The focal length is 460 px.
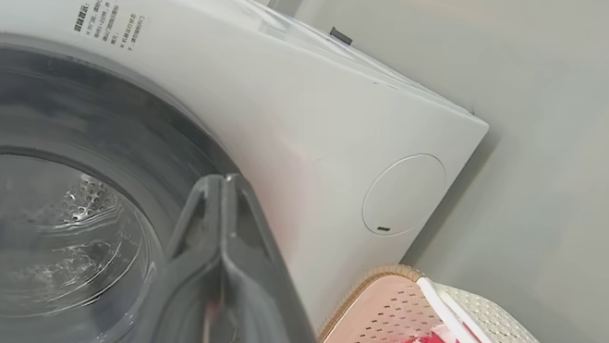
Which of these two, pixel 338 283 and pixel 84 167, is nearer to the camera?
pixel 84 167

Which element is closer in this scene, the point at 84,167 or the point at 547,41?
the point at 84,167

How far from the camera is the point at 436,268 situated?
60.1 centimetres

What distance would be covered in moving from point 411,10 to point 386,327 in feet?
1.666

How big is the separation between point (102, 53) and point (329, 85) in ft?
0.688

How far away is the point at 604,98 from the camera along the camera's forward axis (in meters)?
0.488

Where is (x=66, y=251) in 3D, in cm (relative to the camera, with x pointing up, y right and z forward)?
(-8.7, -25.8, 46.5)

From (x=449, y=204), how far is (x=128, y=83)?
0.432 meters

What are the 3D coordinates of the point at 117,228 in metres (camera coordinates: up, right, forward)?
(-0.061, -0.198, 0.462)

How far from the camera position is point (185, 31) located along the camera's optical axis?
0.366 m

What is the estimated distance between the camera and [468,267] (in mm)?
567

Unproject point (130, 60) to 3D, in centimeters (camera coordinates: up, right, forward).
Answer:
(9.0, -14.1, 35.7)

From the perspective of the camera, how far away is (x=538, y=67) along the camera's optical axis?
1.836 ft

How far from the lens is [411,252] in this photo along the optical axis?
63.5 cm

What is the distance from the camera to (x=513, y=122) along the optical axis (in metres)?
0.566

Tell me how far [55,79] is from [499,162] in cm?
48.4

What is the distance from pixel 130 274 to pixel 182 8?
0.288m

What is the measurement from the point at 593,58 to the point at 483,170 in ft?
0.522

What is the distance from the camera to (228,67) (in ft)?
1.293

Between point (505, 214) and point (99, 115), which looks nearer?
point (99, 115)

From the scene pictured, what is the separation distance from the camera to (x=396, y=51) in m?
0.781
